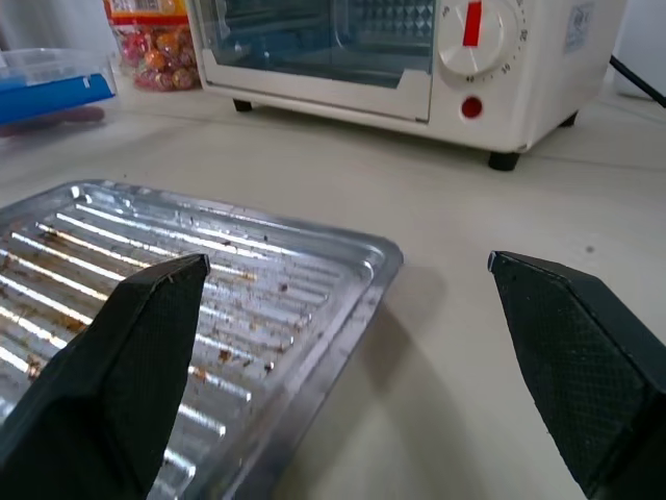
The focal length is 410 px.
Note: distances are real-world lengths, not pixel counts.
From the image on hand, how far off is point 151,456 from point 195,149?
0.307 m

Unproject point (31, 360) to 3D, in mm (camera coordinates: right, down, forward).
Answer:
(-106, 41, 145)

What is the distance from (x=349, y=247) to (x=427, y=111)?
0.133 metres

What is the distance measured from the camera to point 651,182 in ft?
0.825

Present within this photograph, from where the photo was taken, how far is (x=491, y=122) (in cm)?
24.1

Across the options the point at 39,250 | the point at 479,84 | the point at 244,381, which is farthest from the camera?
the point at 479,84

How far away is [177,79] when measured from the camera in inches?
21.18

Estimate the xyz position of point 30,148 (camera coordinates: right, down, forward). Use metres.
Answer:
(-0.272, -0.089, 0.370)

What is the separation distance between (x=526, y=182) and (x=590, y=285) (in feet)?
0.693

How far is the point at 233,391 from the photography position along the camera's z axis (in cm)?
12.9

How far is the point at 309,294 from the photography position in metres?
0.165

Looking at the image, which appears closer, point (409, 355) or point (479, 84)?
point (409, 355)

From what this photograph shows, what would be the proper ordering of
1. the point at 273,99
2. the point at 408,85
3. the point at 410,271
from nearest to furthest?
the point at 410,271 < the point at 408,85 < the point at 273,99

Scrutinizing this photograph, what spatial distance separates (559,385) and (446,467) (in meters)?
0.051

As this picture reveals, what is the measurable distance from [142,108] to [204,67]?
4.38 inches

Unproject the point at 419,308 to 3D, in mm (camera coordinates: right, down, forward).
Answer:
(37, 25, 162)

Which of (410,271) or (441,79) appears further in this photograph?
(441,79)

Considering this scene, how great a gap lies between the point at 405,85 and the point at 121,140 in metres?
0.266

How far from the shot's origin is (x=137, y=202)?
0.239 meters

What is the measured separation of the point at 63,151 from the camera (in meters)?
0.358

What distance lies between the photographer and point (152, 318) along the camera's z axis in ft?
0.230

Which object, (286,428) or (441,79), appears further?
(441,79)

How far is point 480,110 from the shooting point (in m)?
0.243
